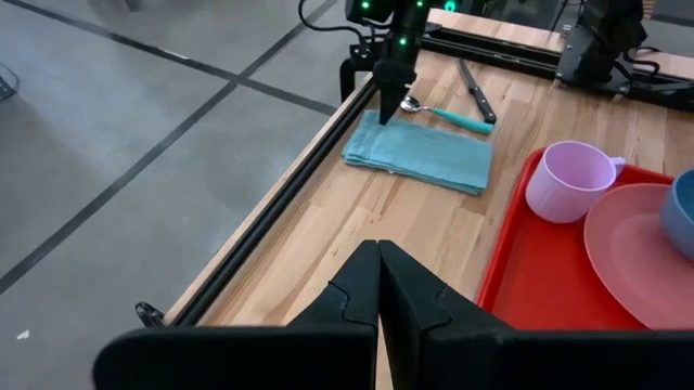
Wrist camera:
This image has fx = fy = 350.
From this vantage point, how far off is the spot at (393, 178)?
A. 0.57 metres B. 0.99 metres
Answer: A
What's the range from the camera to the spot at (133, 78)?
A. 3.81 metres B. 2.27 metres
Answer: B
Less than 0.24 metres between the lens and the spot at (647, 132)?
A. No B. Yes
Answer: A
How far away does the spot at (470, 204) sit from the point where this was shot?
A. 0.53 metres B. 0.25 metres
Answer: A
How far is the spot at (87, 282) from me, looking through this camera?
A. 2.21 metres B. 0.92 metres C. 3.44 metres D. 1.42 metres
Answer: D
